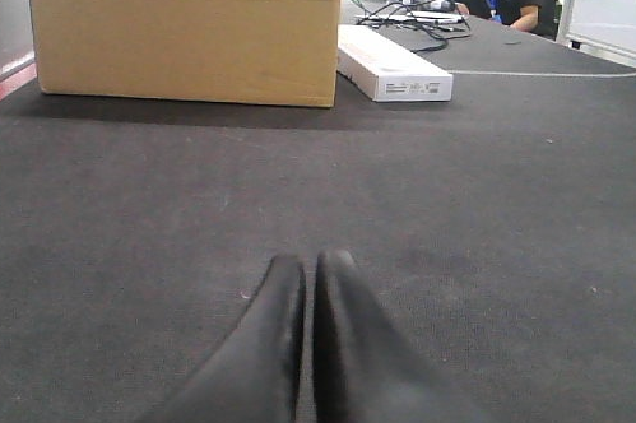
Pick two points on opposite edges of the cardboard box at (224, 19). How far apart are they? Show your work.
Physical span ≈ 44.5 cm
Opposite edges: (30, 9), (337, 25)
Apparent span = √((337 − 30)² + (25 − 9)²) = 307 px
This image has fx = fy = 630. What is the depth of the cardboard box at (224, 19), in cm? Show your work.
Depth = focal length × physical span ÷ apparent span = 630 × 44.5 ÷ 307 = 91.3 cm
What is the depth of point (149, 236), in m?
0.550
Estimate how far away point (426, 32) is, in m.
1.914
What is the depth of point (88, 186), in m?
0.647
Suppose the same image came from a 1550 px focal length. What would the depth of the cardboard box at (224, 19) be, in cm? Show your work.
Depth = focal length × physical span ÷ apparent span = 1550 × 44.5 ÷ 307 = 224.7 cm
